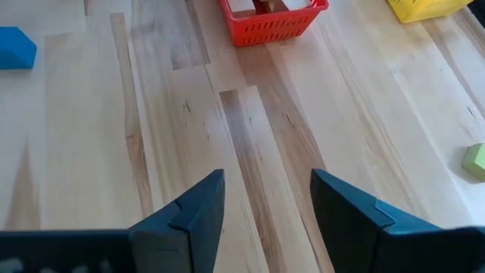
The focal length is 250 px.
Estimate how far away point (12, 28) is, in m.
0.244
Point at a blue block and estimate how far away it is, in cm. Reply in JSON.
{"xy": [15, 47], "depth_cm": 24.4}
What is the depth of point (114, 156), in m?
0.240
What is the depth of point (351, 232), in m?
0.073
